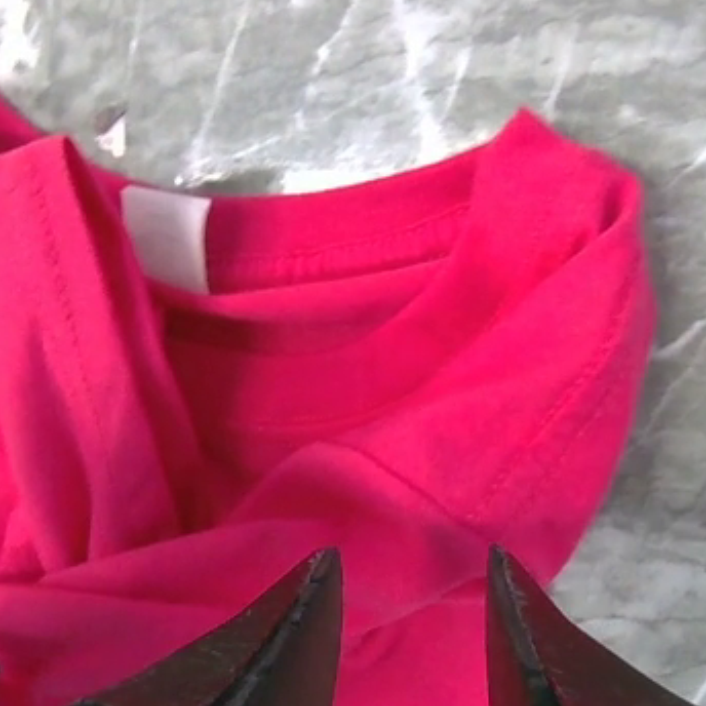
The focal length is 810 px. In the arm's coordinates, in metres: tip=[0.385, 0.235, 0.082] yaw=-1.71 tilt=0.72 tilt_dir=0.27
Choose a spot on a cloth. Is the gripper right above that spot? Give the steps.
Cloth: pixel (105, 450)
Spot straight below the gripper: (460, 527)
Error right in the image ≈ -0.095 m
Error up in the image ≈ 0.011 m
Image right, in the arm's axes = (cos(yaw), sin(yaw)) = (cos(-1.71), sin(-1.71)) = (-0.139, -0.990)
Image up, in the arm's axes = (-sin(yaw), cos(yaw)) = (0.990, -0.139)
Move = error right * image right + error up * image up = -0.095 * (-0.139, -0.990) + 0.011 * (0.990, -0.139) = (0.024, 0.093) m
Target = tip + move = (0.385, 0.235) + (0.024, 0.093) = (0.409, 0.328) m
Length of the move = sqrt(0.024^2 + 0.093^2) = 0.096 m
Lined up (within 0.02 m)? 0.096 >= 0.02, so no
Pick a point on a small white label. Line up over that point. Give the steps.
Small white label: pixel (165, 220)
Spot straight below the gripper: (460, 527)
Error right in the image ≈ -0.089 m
Error up in the image ≈ 0.068 m
Image right, in the arm's axes = (cos(yaw), sin(yaw)) = (cos(-1.71), sin(-1.71)) = (-0.139, -0.990)
Image up, in the arm's axes = (-sin(yaw), cos(yaw)) = (0.990, -0.139)
Move = error right * image right + error up * image up = -0.089 * (-0.139, -0.990) + 0.068 * (0.990, -0.139) = (0.080, 0.079) m
Target = tip + move = (0.385, 0.235) + (0.080, 0.079) = (0.465, 0.314) m
Length of the move = sqrt(0.080^2 + 0.079^2) = 0.112 m
Lined up already (within 0.02 m)? 0.112 >= 0.02, so no
